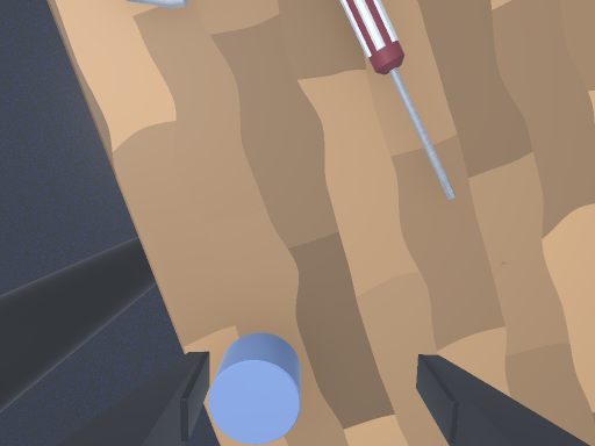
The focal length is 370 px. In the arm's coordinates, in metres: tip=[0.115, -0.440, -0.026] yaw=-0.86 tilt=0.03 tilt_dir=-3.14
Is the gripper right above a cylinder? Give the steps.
Cylinder: at (257, 389)
Going straight down, the gripper lands at: (309, 312)
Gap right in the picture ≈ -0.026 m
Gap up in the picture ≈ -0.027 m
Picture right, in the arm's axes = (cos(yaw), sin(yaw)) = (cos(-0.86), sin(-0.86)) = (0.652, -0.758)
Picture up, in the arm's axes = (-sin(yaw), cos(yaw)) = (0.758, 0.652)
Move = gap right · picture right + gap up · picture up = -0.026 · (0.652, -0.758) + (-0.027) · (0.758, 0.652) = (-0.037, 0.002) m
Goal = tip + move = (0.115, -0.440) + (-0.037, 0.002) = (0.078, -0.438) m
Distance to move = √((-0.037)² + 0.002²) = 0.037 m
Lined up (within 0.02 m)? 0.037 ≥ 0.02, so no
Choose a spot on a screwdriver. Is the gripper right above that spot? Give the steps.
Screwdriver: at (387, 60)
Going straight down, the gripper lands at: (309, 312)
Gap right in the picture ≈ 0.032 m
Gap up in the picture ≈ 0.127 m
Picture right, in the arm's axes = (cos(yaw), sin(yaw)) = (cos(-0.86), sin(-0.86)) = (0.652, -0.758)
Picture up, in the arm's axes = (-sin(yaw), cos(yaw)) = (0.758, 0.652)
Move = gap right · picture right + gap up · picture up = 0.032 · (0.652, -0.758) + 0.127 · (0.758, 0.652) = (0.117, 0.059) m
Goal = tip + move = (0.115, -0.440) + (0.117, 0.059) = (0.232, -0.381) m
Distance to move = √(0.117² + 0.059²) = 0.131 m
Lined up (within 0.02 m)? 0.131 ≥ 0.02, so no
